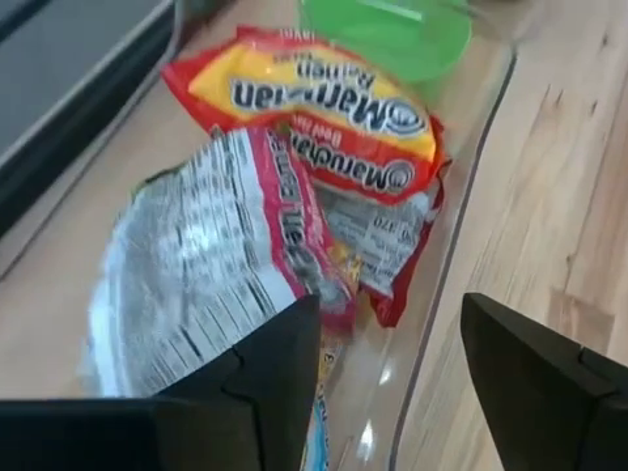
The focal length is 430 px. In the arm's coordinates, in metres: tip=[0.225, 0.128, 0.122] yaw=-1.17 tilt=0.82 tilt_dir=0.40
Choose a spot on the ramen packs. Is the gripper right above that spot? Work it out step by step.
Ramen packs: pixel (318, 145)
Going straight down, the gripper lands at: (378, 388)
Gap right in the image ≈ -0.029 m
Gap up in the image ≈ 0.091 m
Image right, in the arm's axes = (cos(yaw), sin(yaw)) = (cos(-1.17), sin(-1.17)) = (0.390, -0.921)
Image up, in the arm's axes = (-sin(yaw), cos(yaw)) = (0.921, 0.390)
Move = gap right * image right + gap up * image up = -0.029 * (0.390, -0.921) + 0.091 * (0.921, 0.390) = (0.073, 0.062) m
Goal = tip + move = (0.225, 0.128) + (0.073, 0.062) = (0.298, 0.190) m
Length of the move = sqrt(0.073^2 + 0.062^2) = 0.096 m
Lined up (within 0.02 m)? 0.096 >= 0.02, so no
